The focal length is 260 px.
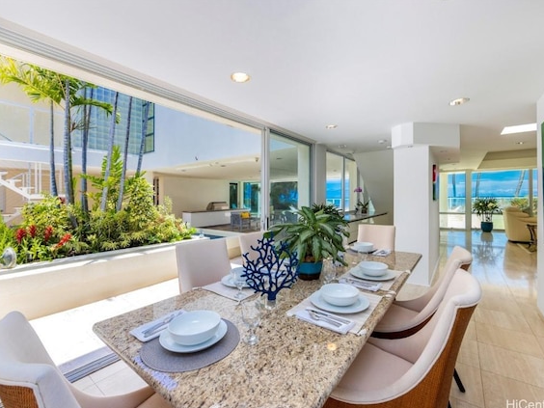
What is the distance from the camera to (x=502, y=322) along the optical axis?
8.93ft

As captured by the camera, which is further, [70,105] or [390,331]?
[70,105]

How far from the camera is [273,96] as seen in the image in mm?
2896

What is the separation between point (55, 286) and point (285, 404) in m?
3.32

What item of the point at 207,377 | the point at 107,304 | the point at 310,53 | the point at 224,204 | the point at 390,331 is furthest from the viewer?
the point at 224,204

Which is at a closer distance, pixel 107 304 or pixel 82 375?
pixel 82 375

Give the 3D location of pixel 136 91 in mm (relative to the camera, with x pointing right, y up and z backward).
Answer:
(-1379, 1151, -2689)

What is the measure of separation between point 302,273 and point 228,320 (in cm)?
72

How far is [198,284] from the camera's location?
2031 mm

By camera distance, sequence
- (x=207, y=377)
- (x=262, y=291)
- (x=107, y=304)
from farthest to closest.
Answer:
1. (x=107, y=304)
2. (x=262, y=291)
3. (x=207, y=377)

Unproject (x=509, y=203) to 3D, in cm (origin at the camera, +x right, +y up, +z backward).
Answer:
(836, 4, -902)

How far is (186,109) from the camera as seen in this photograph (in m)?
3.23

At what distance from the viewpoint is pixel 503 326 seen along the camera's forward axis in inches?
104

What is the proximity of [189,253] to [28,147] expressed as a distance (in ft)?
21.2

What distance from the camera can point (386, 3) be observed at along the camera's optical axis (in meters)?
1.48

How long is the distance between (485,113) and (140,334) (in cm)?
432

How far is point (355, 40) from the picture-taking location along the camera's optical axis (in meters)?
1.84

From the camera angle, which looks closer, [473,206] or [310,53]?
[310,53]

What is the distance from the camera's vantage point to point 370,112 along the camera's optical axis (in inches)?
133

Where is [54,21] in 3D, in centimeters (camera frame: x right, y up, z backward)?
(-140, 117, -171)

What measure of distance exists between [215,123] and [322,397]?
6.81 meters

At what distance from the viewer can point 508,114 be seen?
333cm

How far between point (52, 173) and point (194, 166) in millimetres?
4347
